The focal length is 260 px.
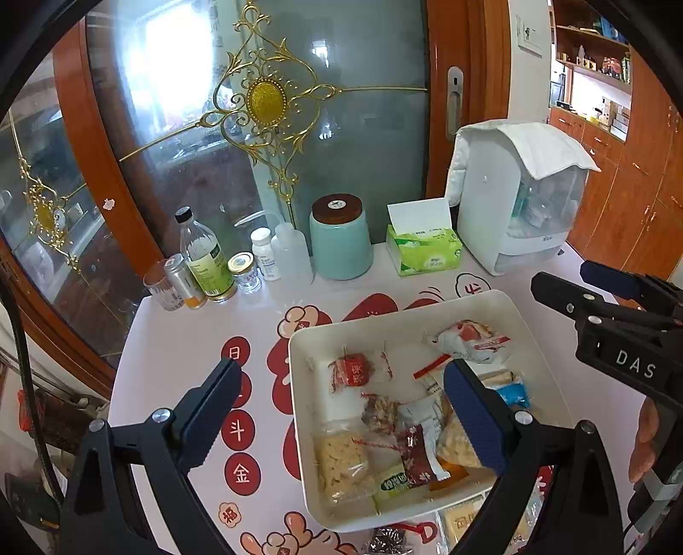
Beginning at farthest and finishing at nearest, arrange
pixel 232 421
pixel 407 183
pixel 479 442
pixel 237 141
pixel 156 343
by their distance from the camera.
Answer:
pixel 407 183 > pixel 156 343 > pixel 237 141 > pixel 232 421 > pixel 479 442

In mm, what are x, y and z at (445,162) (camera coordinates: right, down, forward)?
(219, -263, 466)

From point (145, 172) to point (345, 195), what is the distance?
0.388m

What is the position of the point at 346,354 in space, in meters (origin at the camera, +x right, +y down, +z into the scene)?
(0.010, 0.094, 0.372)

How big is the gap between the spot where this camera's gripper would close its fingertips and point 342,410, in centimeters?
23.7

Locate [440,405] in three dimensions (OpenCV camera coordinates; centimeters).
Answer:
(13.1, 15.1, 30.0)

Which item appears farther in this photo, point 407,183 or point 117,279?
point 117,279

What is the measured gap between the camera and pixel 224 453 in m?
0.291

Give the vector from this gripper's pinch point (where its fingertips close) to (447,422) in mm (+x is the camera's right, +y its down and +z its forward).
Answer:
(131, 127, 140)

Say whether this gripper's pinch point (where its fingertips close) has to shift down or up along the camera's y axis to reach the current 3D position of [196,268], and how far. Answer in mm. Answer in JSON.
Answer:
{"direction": "up", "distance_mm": 71}

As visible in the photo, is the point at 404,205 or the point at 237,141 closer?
the point at 237,141

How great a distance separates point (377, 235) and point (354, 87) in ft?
1.081

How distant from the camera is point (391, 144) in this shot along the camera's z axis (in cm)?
44.5

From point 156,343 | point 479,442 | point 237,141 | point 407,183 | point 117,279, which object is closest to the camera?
point 479,442

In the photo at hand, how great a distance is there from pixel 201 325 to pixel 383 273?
36.6 centimetres

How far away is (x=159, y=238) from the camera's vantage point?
458 millimetres

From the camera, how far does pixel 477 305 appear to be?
34.7 centimetres

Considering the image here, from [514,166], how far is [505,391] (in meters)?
0.319

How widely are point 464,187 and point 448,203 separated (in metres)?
0.049

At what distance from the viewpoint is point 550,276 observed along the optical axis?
0.117m

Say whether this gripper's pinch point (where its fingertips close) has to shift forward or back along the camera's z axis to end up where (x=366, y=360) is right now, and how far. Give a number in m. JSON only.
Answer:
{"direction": "forward", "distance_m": 0.222}

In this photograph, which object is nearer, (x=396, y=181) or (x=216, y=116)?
(x=216, y=116)

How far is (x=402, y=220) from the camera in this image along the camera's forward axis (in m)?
0.465

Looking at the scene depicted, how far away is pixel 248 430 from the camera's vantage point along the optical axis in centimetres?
31.6

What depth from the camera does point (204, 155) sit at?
37.5 cm

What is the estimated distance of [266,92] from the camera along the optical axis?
323mm

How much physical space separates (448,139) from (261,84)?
365mm
